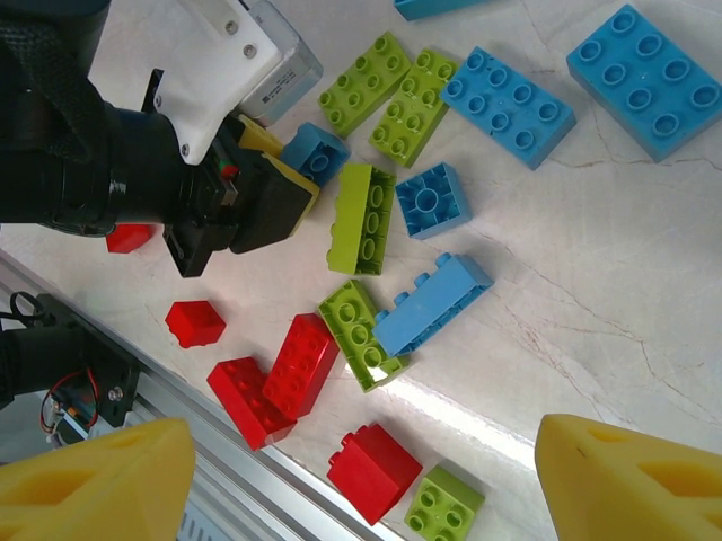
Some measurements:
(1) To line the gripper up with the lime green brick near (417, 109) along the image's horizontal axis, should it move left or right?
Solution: right
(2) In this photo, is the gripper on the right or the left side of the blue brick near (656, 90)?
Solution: left
